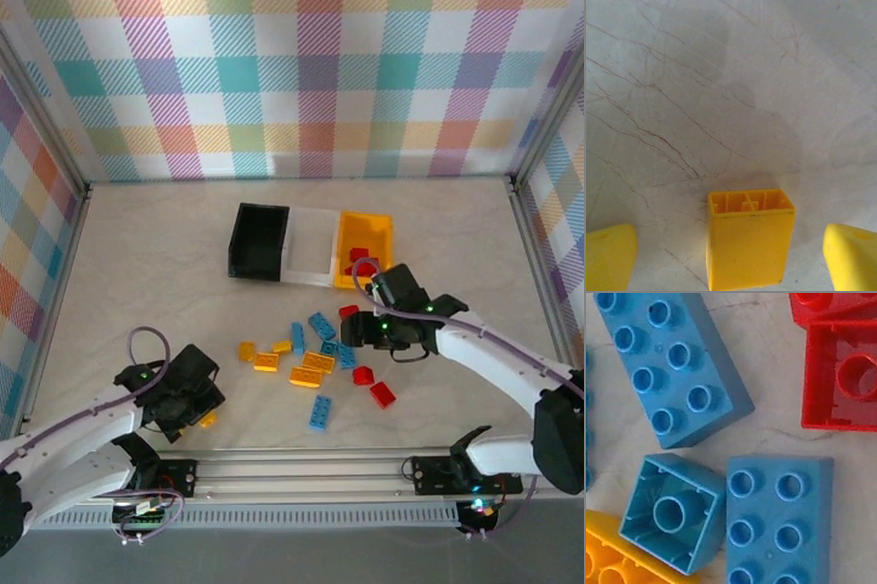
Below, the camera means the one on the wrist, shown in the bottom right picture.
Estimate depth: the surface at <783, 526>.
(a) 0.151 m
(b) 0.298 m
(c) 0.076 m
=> a
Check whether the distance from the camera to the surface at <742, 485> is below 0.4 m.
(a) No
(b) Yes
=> b
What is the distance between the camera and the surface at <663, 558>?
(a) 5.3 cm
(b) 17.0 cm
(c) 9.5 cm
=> b
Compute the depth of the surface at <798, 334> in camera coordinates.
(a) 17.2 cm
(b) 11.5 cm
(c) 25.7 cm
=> a
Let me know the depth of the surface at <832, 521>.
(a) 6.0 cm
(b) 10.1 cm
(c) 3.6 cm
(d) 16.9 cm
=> d
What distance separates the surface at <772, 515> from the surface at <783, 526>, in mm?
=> 8 mm
